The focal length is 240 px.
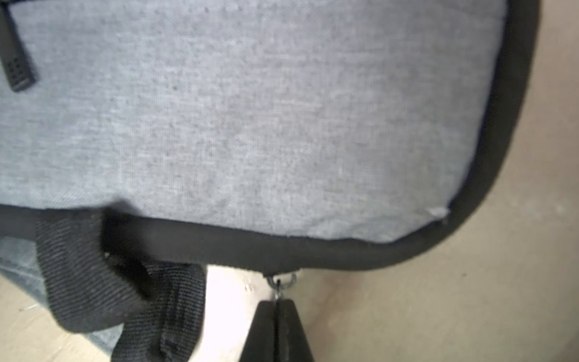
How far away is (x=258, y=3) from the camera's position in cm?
7.6

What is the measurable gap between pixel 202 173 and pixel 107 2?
0.07m

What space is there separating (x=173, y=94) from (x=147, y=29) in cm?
2.4

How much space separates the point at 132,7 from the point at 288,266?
0.10 meters

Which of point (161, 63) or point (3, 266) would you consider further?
point (3, 266)

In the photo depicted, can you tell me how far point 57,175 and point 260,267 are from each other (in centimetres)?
8.1

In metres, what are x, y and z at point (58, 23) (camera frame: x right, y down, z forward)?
(-0.087, -0.055, 0.086)

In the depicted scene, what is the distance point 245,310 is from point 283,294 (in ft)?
0.06

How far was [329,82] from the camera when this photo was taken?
7.7 centimetres

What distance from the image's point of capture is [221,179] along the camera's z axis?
0.268ft

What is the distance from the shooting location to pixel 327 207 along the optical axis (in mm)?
84

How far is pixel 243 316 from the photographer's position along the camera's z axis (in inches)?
3.94

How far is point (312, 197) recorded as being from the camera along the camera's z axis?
8.2 centimetres

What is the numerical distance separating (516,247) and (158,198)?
12.6cm

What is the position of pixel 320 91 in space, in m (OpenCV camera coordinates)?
(0.009, -0.026, 0.077)

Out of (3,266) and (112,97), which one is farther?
(3,266)

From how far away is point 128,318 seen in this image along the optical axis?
95 millimetres

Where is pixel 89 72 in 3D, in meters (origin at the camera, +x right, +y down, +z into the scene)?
(-0.073, -0.037, 0.084)

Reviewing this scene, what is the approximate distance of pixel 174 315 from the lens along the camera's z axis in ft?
0.33

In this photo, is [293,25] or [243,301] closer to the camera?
[293,25]

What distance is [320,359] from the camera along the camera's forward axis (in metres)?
0.10
